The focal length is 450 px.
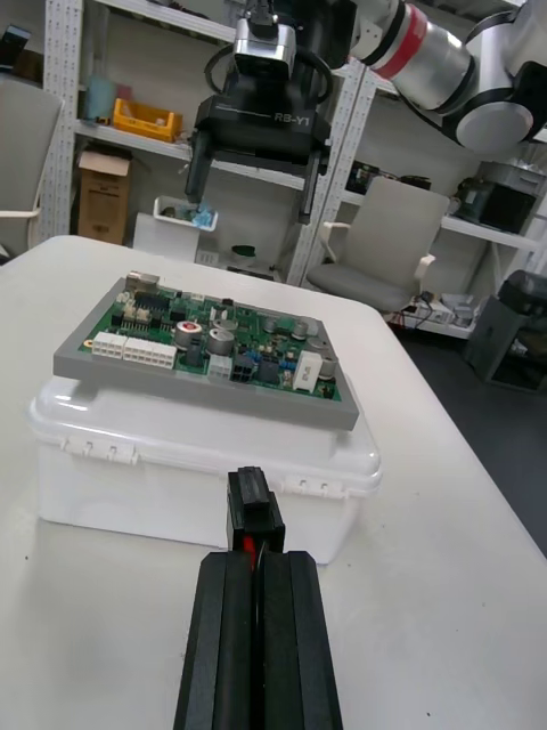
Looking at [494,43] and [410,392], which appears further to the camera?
[410,392]

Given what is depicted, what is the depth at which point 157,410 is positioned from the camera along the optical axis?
28.9cm

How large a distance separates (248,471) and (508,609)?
359mm

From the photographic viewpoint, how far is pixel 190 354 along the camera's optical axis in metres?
0.29

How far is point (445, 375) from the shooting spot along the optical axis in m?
2.72

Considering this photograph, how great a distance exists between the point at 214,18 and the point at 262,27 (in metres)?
2.53

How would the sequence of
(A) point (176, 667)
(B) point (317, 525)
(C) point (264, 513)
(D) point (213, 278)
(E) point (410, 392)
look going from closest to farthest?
1. (C) point (264, 513)
2. (A) point (176, 667)
3. (B) point (317, 525)
4. (E) point (410, 392)
5. (D) point (213, 278)

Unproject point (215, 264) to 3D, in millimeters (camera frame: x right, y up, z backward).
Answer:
(-336, 621, -2801)

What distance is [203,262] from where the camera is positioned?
2.79 metres

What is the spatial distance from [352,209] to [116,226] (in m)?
1.40

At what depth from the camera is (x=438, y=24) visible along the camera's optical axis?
2588 mm

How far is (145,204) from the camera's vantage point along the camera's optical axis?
2751mm

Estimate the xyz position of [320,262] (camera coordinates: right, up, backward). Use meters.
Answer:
(0.315, 0.620, -2.763)

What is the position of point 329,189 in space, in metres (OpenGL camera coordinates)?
(0.353, 1.017, -2.615)

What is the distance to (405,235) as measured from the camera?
2.36 m

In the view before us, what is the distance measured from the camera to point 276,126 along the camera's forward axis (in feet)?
1.19

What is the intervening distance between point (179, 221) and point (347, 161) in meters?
1.02

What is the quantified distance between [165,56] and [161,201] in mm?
812

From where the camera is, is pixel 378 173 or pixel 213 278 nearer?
pixel 213 278

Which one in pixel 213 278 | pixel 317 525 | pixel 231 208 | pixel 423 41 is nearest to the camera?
pixel 317 525

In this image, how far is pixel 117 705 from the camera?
24.3 centimetres

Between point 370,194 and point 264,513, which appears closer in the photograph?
point 264,513

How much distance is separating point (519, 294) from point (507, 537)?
2666mm
